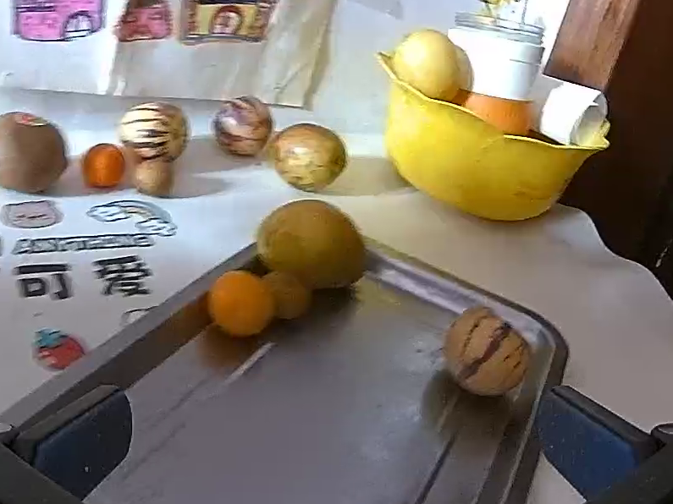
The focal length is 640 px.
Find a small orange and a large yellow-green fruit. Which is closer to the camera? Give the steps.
Small orange: pixel (240, 304), depth: about 32.7 cm
Large yellow-green fruit: pixel (306, 238), depth: about 36.1 cm
Depths: 32.7 < 36.1
Closer: small orange
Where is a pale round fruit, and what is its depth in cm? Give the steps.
Pixel: (485, 353)
Opposite edges: (455, 321), (515, 388)
Apparent span = sqrt((515 - 455)^2 + (388 - 321)^2) = 90 px
Real span: about 4.9 cm
Depth = focal length * real span / apparent span = 640 * 4.9 / 90 = 34.8 cm
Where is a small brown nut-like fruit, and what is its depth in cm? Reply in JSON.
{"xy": [19, 150], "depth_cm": 37.2}
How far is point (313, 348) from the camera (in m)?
0.34
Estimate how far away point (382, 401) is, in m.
0.32
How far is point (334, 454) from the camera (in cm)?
28.4
